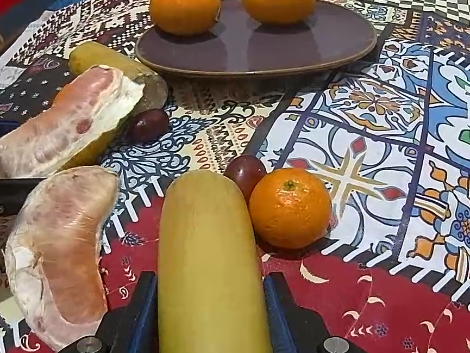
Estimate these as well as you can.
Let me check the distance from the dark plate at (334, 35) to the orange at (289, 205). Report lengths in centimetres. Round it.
About 19 centimetres
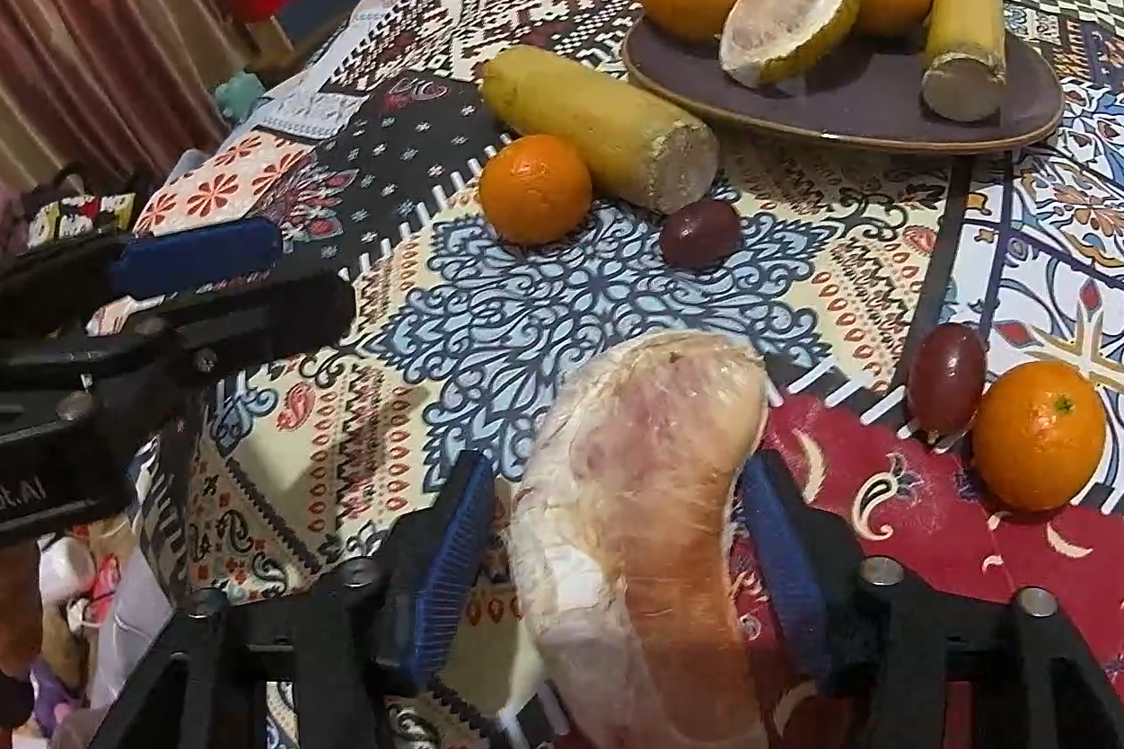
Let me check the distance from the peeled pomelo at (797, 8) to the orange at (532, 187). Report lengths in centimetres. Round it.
About 13 centimetres
